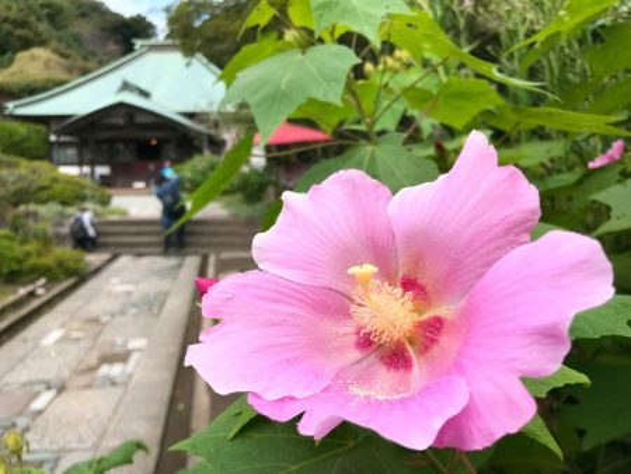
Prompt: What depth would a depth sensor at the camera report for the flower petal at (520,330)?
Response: About 25.4 cm.

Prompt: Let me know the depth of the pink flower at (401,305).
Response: The camera is 26.2 cm from the pink flower at (401,305).

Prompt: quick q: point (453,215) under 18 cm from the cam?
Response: No

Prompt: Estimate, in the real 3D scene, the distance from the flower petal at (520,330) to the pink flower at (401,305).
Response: Estimated: 3.1 cm.

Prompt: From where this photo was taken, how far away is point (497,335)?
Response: I'd say 25.5 cm.

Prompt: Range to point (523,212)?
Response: The depth is 25.8 cm.

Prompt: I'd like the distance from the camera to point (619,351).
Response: Its depth is about 28.8 cm.

